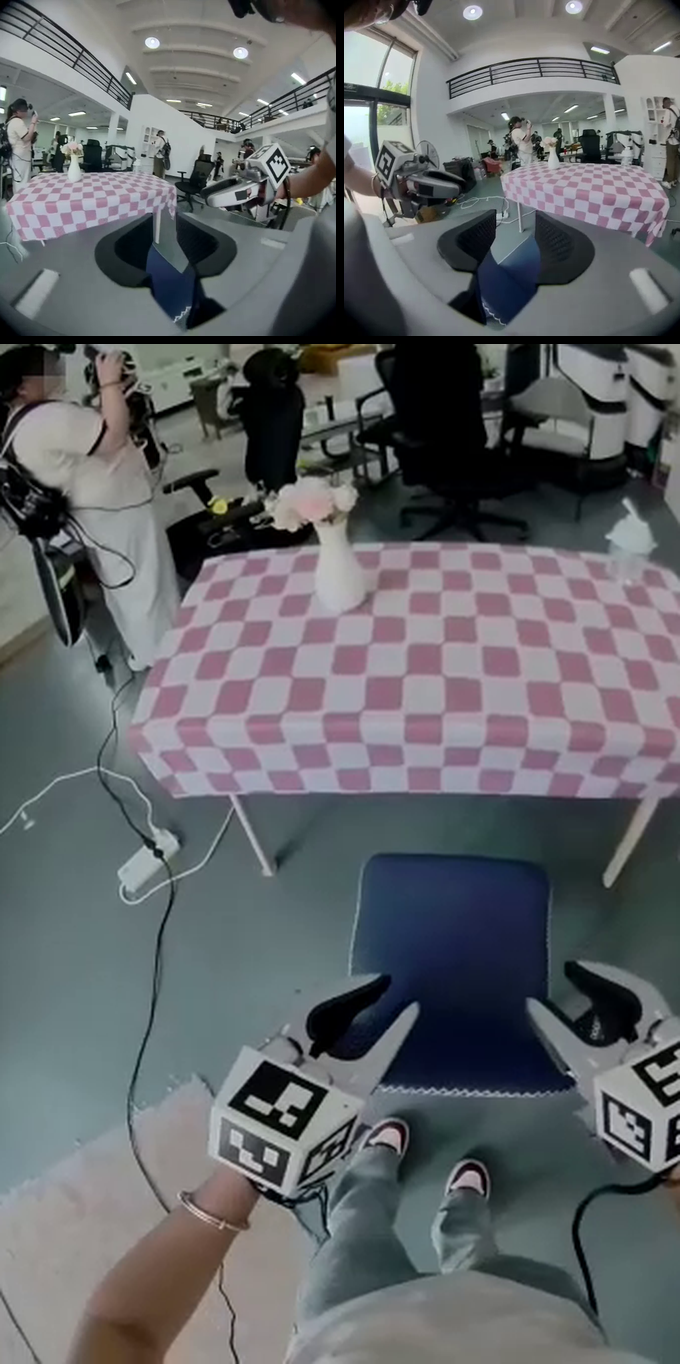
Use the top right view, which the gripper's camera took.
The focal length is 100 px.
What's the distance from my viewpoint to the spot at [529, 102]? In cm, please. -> Roughly 350.1cm from the viewpoint.
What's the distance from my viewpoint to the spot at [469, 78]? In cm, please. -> Roughly 244.1cm from the viewpoint.
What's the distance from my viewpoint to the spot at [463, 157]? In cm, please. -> Roughly 264.1cm from the viewpoint.
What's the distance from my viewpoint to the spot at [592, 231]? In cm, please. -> Roughly 83.6cm from the viewpoint.
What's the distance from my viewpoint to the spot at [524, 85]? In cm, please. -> Roughly 225.2cm from the viewpoint.
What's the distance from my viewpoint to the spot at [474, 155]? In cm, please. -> Roughly 443.1cm from the viewpoint.
